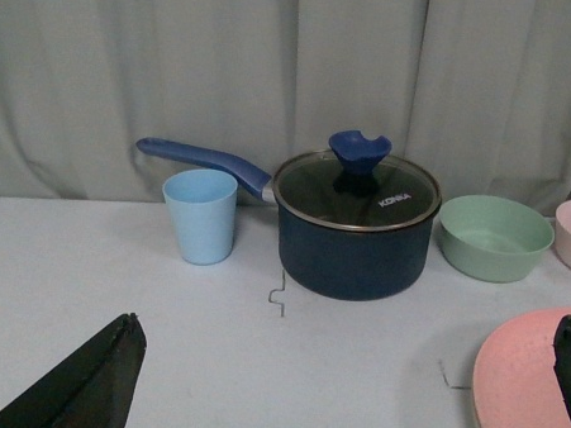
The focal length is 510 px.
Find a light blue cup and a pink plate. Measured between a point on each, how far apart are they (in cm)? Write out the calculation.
Light blue cup: at (209, 224), depth: about 51.8 cm
Pink plate: at (524, 369), depth: about 41.5 cm
Gap in the image plane: about 30.0 cm
Depth gap = 51.8 - 41.5 = 10.3 cm
Straight-line distance = sqrt(gap in the image plane^2 + depth gap^2) = sqrt(30.0^2 + 10.3^2) = 31.7 cm
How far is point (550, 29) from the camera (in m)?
0.511
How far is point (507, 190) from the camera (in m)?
0.626
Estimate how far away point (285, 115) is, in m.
0.568
